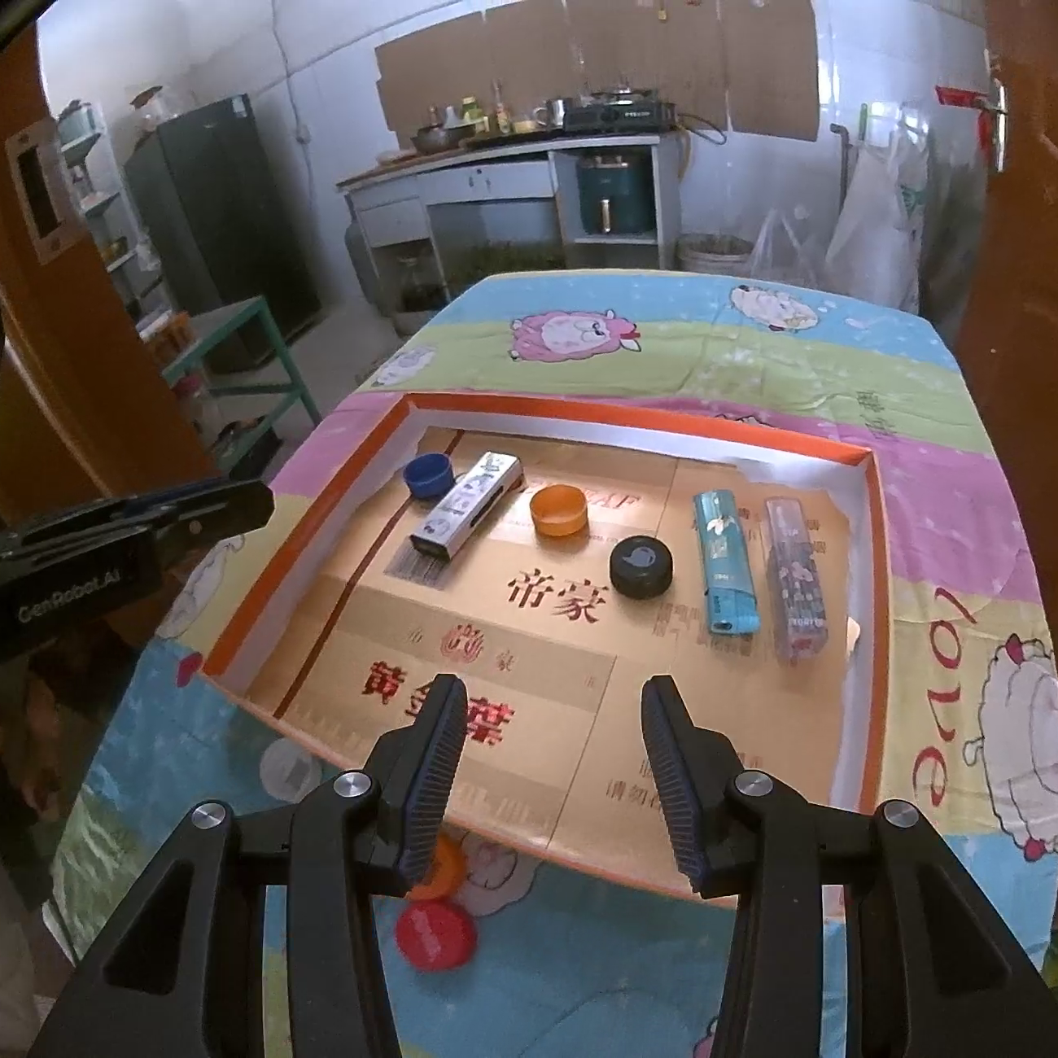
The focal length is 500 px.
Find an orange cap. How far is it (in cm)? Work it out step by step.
Position in the image: (560, 504)
Opposite edges: (531, 512), (586, 508)
Apparent size = √((586 - 531)² + (512 - 508)²) = 55 px
True size ≈ 2.9 cm
Depth = focal length × true size / apparent size = 500 × 2.9 / 55 = 26.4 cm
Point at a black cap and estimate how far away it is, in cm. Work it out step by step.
Position in the image: (641, 560)
Opposite edges: (641, 535), (641, 599)
Apparent size = 599 - 535 = 64 px
True size ≈ 3.0 cm
Depth = focal length × true size / apparent size = 500 × 3.0 / 64 = 23.4 cm
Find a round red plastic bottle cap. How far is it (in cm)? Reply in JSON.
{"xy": [434, 931], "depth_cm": 14.3}
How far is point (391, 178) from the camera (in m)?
1.343
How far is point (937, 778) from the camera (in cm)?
15.4
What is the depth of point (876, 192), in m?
0.811
